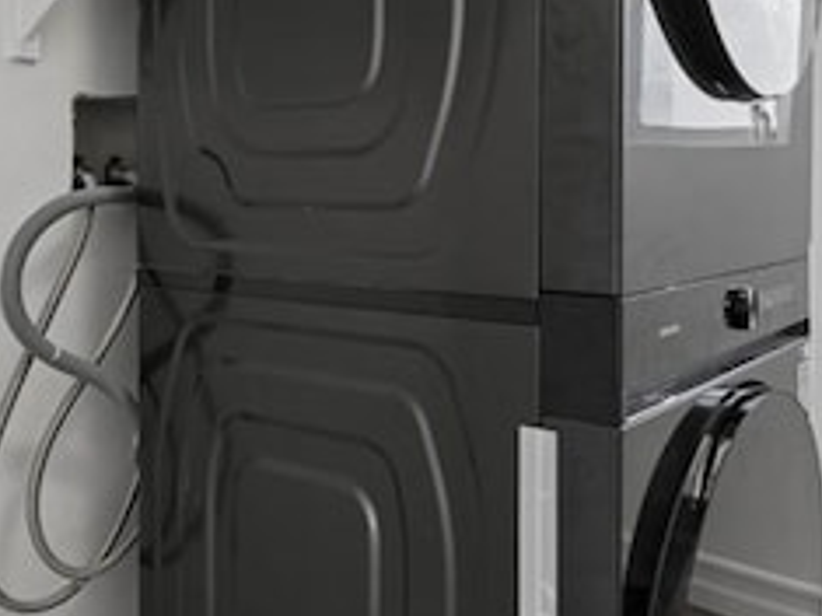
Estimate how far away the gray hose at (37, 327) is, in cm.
141.3
